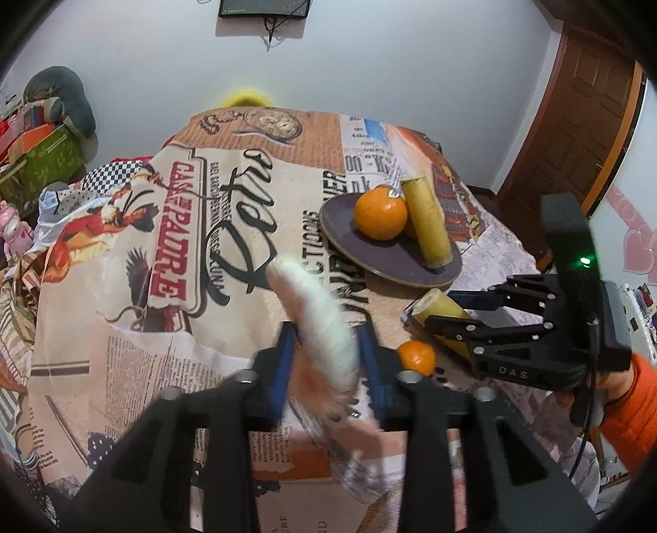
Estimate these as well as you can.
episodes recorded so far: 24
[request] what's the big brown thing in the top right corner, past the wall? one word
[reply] Door
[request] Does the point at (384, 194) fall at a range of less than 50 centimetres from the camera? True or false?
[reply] true
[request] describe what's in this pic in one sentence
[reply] A gripper camera looks over a newspaper-print cloth with a fuzzy white object, a dark plate holding an orange fruit and a yellow cylinder, and a second black gripper holding another yellow cylinder on the right.
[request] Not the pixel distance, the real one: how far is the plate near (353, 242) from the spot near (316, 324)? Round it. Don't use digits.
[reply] twenty centimetres
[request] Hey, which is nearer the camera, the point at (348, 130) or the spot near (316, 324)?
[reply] the spot near (316, 324)
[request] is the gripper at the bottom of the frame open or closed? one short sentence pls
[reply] It's partly open, with its two jaws apart.
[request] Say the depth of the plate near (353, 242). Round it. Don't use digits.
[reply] thirty centimetres
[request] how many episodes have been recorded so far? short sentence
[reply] 24 episodes have been recorded so far.
